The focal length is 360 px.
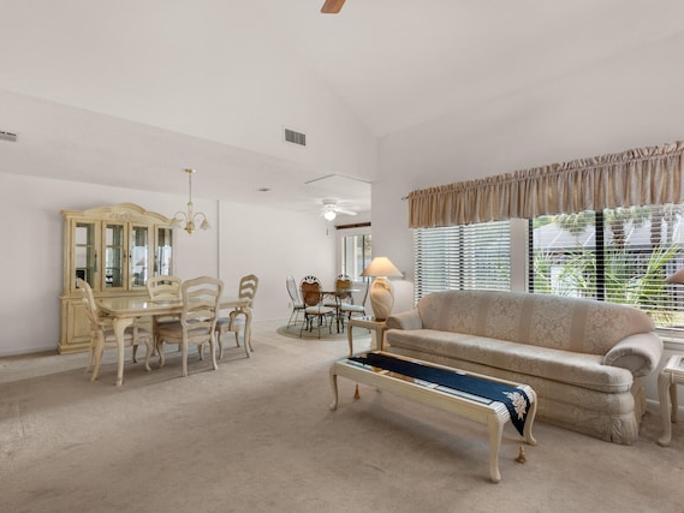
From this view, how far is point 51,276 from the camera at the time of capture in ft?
16.1

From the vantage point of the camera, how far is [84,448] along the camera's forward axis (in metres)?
2.26

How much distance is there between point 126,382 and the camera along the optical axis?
3503 mm

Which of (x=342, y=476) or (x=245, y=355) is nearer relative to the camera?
(x=342, y=476)

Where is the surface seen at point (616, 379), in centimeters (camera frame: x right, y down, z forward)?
(176, 79, 237)

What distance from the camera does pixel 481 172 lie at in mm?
4128

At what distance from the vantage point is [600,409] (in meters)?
2.42

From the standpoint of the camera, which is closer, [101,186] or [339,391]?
[339,391]

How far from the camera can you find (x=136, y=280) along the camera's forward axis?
5.35 meters

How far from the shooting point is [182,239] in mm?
6238

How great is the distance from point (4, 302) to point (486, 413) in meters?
5.79

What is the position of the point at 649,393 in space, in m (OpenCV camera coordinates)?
(2.53, 1.13, 3.05)

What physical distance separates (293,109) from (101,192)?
3395 millimetres

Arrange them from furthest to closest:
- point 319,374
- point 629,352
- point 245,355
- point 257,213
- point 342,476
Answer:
point 257,213, point 245,355, point 319,374, point 629,352, point 342,476

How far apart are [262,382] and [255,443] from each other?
122cm

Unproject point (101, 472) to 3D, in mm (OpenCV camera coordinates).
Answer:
(-1351, 1214, 1997)

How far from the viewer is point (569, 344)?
3.09 meters

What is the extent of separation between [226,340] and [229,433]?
122 inches

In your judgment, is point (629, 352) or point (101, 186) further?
point (101, 186)

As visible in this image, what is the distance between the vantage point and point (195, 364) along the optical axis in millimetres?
4164

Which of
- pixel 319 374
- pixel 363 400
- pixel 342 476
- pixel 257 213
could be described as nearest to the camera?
pixel 342 476

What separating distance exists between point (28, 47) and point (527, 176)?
170 inches

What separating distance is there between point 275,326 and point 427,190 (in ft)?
12.6
